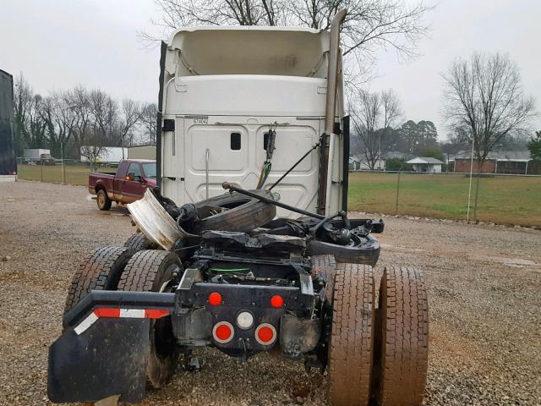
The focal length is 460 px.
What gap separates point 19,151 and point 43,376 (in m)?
73.7

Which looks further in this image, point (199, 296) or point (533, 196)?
point (533, 196)

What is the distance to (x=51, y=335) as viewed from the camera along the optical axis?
13.8 ft

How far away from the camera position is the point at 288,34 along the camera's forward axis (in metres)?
5.42

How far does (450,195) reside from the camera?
22.3m

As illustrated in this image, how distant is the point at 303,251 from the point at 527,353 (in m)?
2.36

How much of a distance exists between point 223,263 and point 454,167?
5008 cm

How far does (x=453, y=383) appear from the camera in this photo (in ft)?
11.5

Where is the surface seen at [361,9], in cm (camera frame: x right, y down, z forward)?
(333, -709, 1670)

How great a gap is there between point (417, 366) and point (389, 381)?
0.61 feet

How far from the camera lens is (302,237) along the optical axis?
403cm

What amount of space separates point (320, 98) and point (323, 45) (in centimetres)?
84

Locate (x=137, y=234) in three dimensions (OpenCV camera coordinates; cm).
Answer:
(-136, 32, 464)

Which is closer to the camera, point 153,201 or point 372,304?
point 372,304

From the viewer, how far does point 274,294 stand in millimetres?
2523

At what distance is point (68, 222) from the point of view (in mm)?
12305

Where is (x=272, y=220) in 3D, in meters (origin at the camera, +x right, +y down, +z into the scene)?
(0.02, 0.16, 4.29)

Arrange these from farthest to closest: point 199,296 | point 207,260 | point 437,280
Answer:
point 437,280 → point 207,260 → point 199,296

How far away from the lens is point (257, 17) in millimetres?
17062

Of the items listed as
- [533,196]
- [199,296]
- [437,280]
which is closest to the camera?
[199,296]

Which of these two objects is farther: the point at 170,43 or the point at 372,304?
the point at 170,43

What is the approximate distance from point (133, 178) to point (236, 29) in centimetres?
942

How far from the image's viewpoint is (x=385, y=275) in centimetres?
302
